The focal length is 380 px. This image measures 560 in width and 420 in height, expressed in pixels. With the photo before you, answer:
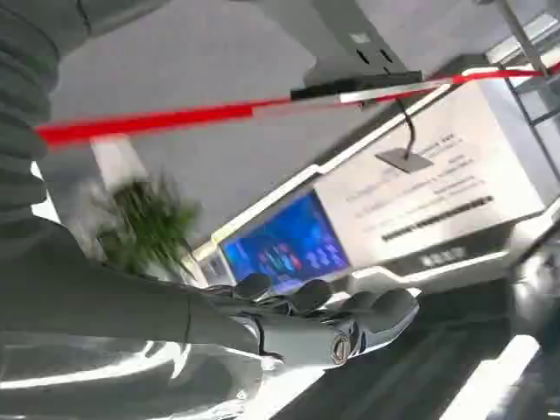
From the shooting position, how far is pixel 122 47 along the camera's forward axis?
196.1 centimetres

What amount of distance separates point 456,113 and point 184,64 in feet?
11.667

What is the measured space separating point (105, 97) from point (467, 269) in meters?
4.531

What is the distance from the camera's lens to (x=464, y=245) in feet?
15.641

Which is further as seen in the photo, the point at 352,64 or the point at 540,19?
the point at 540,19

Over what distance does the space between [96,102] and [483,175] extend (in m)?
4.112

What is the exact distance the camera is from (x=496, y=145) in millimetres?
4248

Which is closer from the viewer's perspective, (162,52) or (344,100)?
(344,100)

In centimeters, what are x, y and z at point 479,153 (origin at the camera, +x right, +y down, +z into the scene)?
(238.7, -67.7, 440.4)

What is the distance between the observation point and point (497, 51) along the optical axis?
4.639m

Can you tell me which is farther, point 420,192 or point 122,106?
point 420,192

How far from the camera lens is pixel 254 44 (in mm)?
2410

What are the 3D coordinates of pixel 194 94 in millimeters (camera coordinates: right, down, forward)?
(-603, -825, 2731)

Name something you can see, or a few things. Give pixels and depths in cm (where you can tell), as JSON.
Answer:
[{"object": "card", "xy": [374, 92], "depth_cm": 81.2}, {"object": "red lanyard", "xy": [190, 114]}]

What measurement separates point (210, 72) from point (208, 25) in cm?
47.4

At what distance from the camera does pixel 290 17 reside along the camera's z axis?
98.3cm

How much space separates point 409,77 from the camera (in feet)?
3.118

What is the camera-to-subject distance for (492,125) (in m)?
4.258
